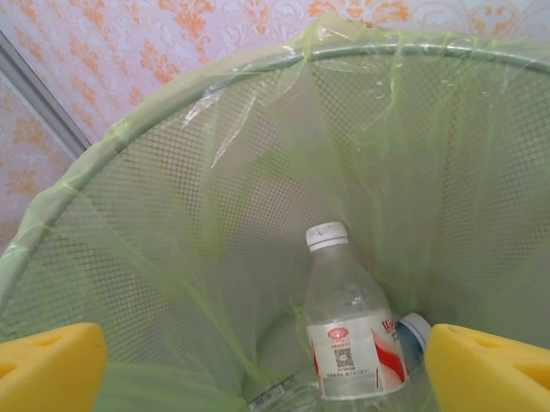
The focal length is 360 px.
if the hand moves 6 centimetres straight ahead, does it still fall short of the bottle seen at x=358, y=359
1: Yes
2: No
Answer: 1: Yes
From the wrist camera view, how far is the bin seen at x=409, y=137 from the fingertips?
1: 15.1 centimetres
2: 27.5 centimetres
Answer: 1: 15.1 centimetres
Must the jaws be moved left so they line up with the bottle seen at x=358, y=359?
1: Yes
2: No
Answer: 2: No
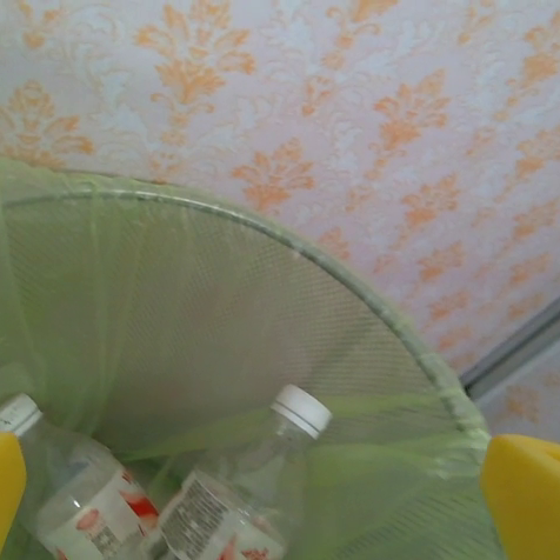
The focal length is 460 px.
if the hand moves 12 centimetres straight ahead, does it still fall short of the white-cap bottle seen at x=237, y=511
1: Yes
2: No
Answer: 2: No
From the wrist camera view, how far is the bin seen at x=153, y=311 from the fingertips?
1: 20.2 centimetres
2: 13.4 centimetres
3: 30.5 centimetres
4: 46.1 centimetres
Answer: 1: 20.2 centimetres
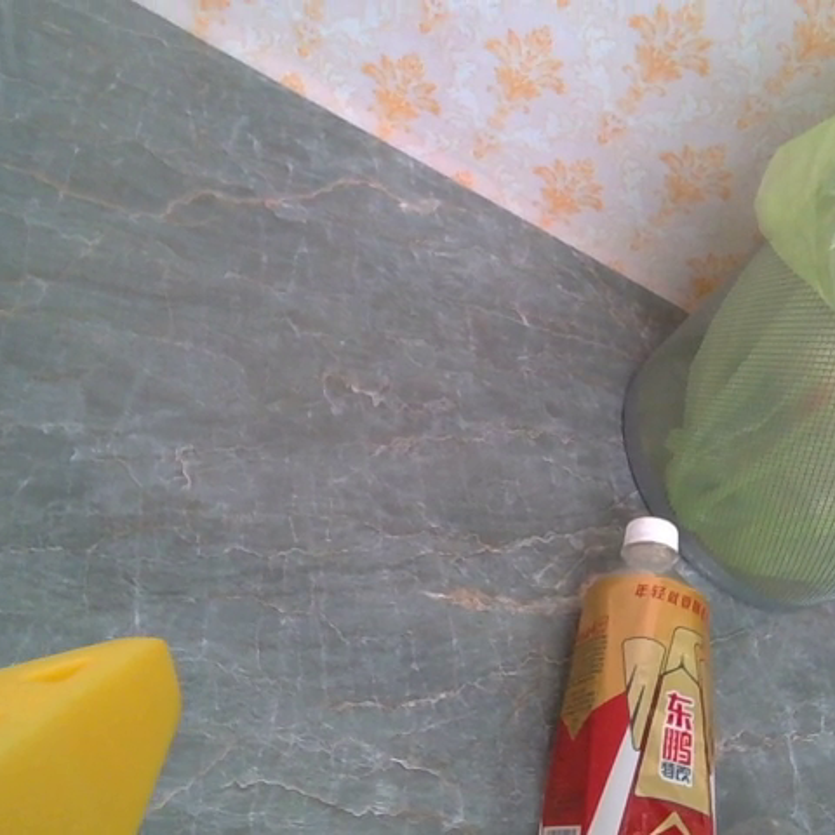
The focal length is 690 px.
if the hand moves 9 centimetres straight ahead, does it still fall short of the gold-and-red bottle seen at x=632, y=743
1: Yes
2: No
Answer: 1: Yes
